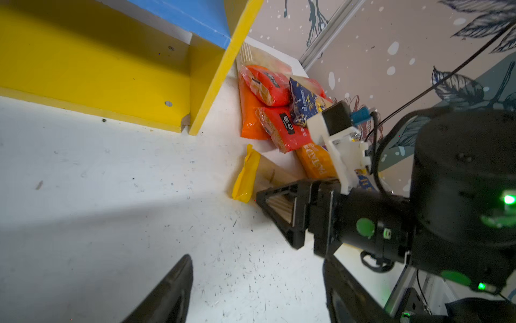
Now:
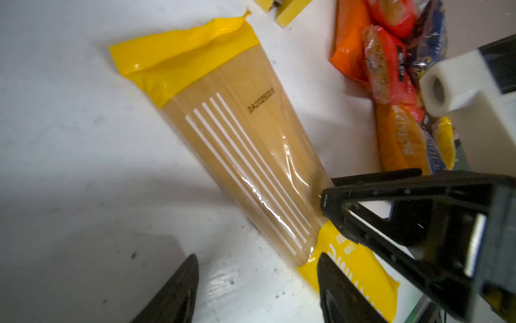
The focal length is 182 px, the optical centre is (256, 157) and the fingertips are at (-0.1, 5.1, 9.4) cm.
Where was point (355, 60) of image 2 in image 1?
[260, 128]
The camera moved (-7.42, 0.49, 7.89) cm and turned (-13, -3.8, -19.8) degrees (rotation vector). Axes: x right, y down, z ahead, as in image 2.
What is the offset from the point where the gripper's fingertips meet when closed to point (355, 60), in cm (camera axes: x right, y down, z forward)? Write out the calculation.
In image 1: (260, 128)
Lens distortion: small
Corrected for the turn = (260, 128) rotated by (13, 3.8, 19.8) degrees = (290, 89)
Parallax in x = 290 − 355 = -65 px
Pixels from centre = 290 − 256 = 34 px
Depth = (focal length × move right − pixels from centre × move ahead) ÷ parallax = (182 × (-7.42) − 34 × 7.89) ÷ (-65) = (-1350.44 − 268.26) ÷ (-65) = -1618.7 ÷ (-65) = 24.9 cm
Right of the camera ≈ 13.6 cm
Down from the camera ≈ -12.4 cm
Offset = (right, down, depth) − fingertips = (13.6, -12.4, 24.9) − (-0.1, 5.1, 9.4) = (13.7, -17.5, 15.5) cm
Between the fingers? no
